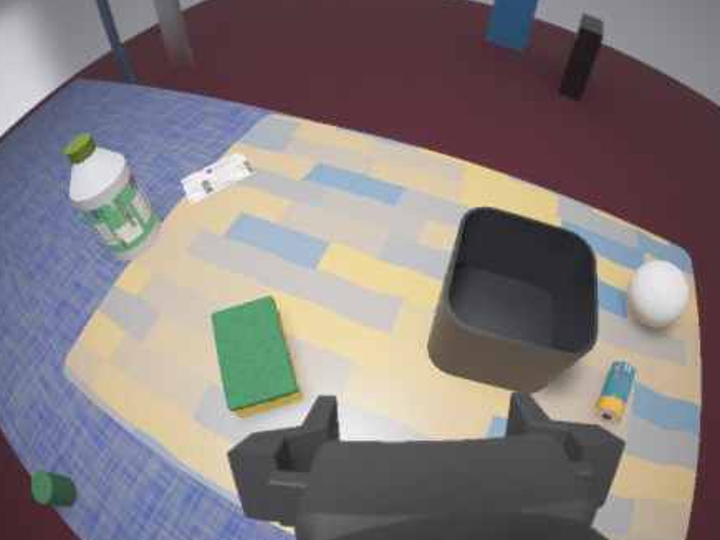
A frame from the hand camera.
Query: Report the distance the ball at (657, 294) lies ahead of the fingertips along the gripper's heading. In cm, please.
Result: about 16.1 centimeters
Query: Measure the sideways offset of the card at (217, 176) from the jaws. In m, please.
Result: left by 0.229 meters
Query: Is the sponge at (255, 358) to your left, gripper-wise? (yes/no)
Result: yes
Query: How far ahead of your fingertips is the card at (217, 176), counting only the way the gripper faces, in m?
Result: about 0.307 meters
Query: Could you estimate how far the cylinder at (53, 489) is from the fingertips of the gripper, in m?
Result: about 0.316 meters
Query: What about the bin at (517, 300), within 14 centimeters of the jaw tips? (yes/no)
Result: no
